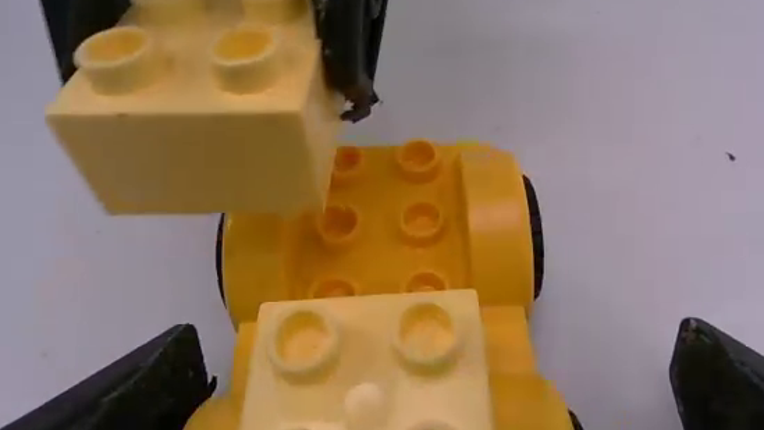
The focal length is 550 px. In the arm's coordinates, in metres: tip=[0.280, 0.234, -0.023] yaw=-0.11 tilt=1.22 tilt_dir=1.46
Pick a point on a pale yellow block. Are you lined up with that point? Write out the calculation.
Pale yellow block: at (198, 107)
Where the gripper would land, going straight down: (439, 352)
Error right in the image ≈ -0.027 m
Error up in the image ≈ 0.008 m
Image right, in the arm's axes = (cos(yaw), sin(yaw)) = (cos(-0.11), sin(-0.11)) = (0.994, -0.110)
Image up, in the arm's axes = (-sin(yaw), cos(yaw)) = (0.110, 0.994)
Move = error right × image right + error up × image up = -0.027 × (0.994, -0.110) + 0.008 × (0.110, 0.994) = (-0.026, 0.011) m
Target = tip + move = (0.280, 0.234) + (-0.026, 0.011) = (0.254, 0.245) m
Length of the move = √((-0.026)² + 0.011²) = 0.028 m
Lined up (within 0.02 m)? 0.028 ≥ 0.02, so no
